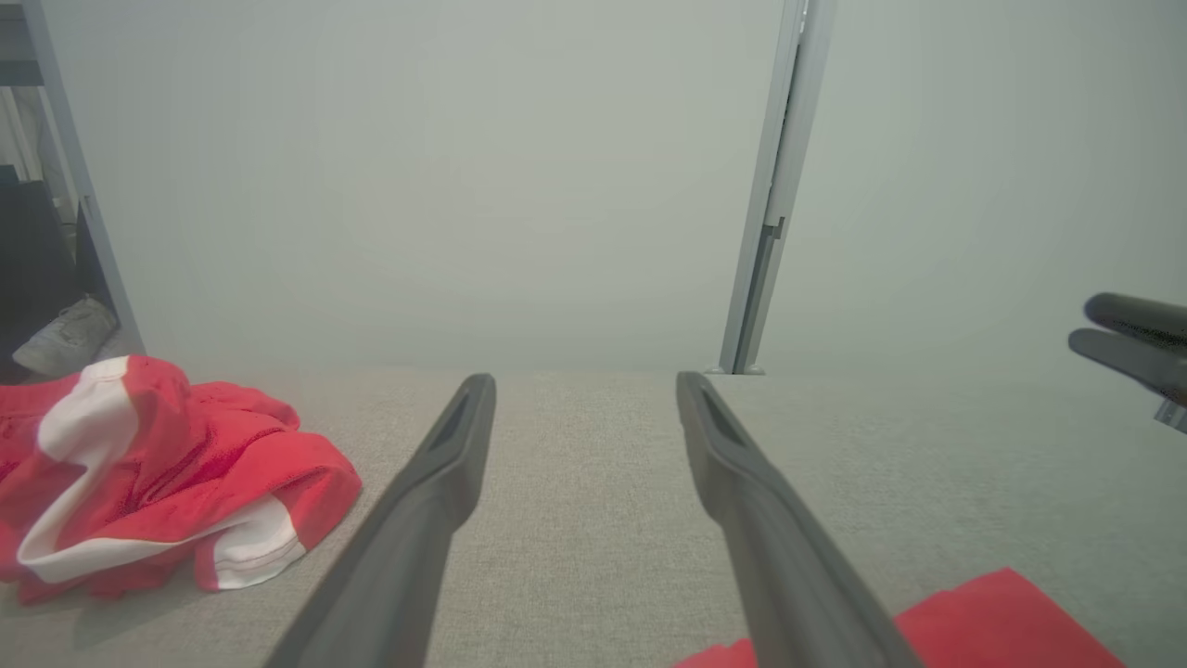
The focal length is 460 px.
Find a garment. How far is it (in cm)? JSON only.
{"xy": [162, 469], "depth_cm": 21.2}
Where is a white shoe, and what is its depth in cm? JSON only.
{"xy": [80, 326], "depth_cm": 96.1}
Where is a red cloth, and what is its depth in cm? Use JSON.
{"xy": [990, 624], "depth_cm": 19.2}
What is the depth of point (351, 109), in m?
0.62
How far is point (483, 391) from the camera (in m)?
0.10
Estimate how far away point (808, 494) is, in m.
0.31
